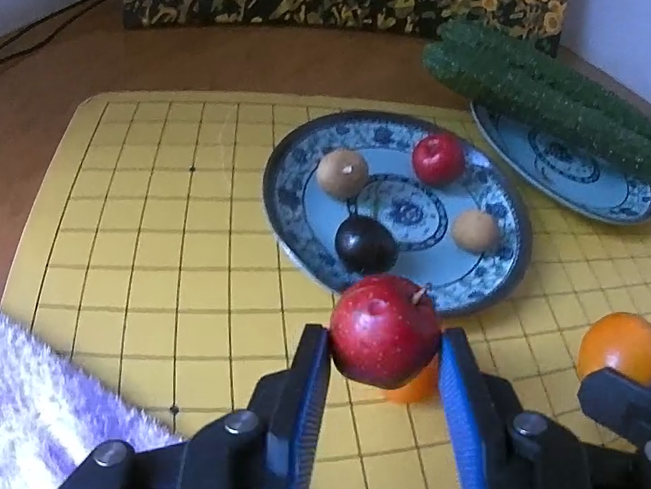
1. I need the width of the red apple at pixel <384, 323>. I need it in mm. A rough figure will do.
29 millimeters
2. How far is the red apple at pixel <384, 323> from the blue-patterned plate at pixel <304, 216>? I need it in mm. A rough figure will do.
121 millimeters
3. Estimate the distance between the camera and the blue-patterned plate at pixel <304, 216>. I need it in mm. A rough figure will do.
218 millimeters
